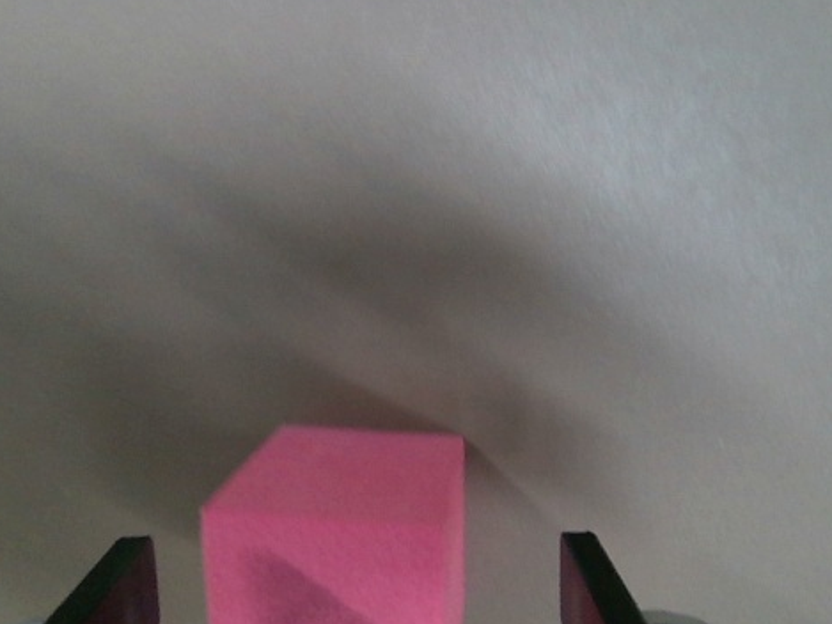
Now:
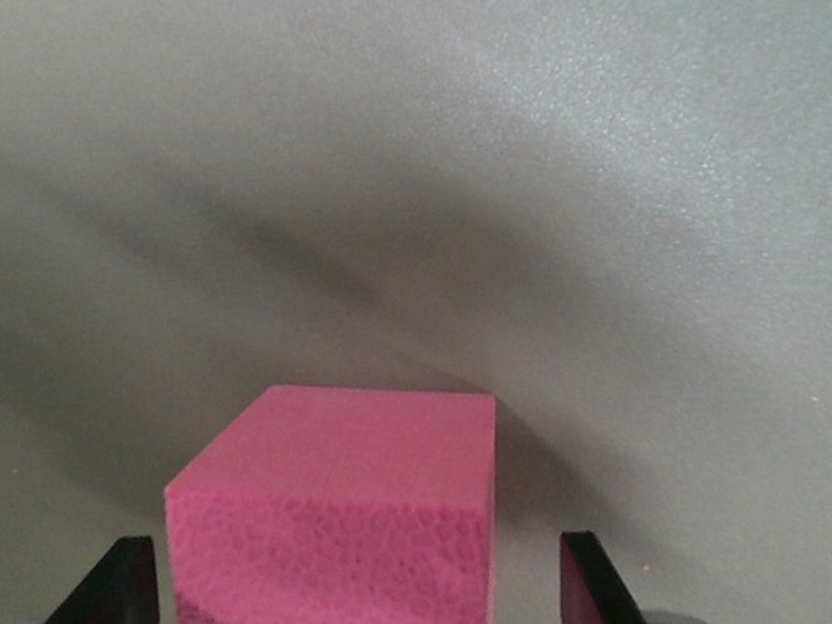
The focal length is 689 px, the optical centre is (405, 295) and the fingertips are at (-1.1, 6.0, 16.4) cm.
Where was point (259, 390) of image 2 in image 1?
[271, 428]
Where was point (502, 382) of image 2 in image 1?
[499, 392]
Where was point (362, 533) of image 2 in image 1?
[355, 551]
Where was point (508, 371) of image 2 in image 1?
[504, 383]
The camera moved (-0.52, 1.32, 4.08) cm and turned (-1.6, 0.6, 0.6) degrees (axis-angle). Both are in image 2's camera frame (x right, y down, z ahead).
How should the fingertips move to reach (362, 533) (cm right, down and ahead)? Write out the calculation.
Same point in image 1: (355, 551)
Lens distortion: small
Corrected for the turn = (355, 551) rotated by (1.6, -0.6, -0.6) degrees = (351, 530)
Shift in x = 351 - 362 = -11 px
Pixels from centre = 351 - 405 = -54 px
Depth = (focal length * move right - pixels from centre * move ahead) / shift = (689 * (-0.52) - (-54) * 4.08) / (-11) = (-358.28 - (-220.32)) / (-11) = -137.96 / (-11) = 12.5 cm
Right of the camera = (x - centre x) * depth / focal length = (362 - 405) * 12.5 / 689 = -0.8 cm
Down from the camera = (y - centre y) * depth / focal length = (533 - 295) * 12.5 / 689 = 4.3 cm
From the fingertips = (right, down, depth) - fingertips = (-0.8, 4.3, 12.5) - (-1.1, 6.0, 16.4) = (0.3, -1.7, -3.9) cm
If I closed now, would that point be between the fingertips? no
